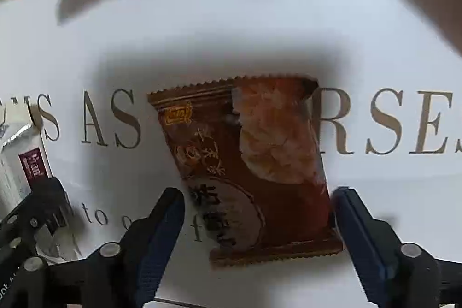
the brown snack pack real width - 2.3 in
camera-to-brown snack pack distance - 4.4 in
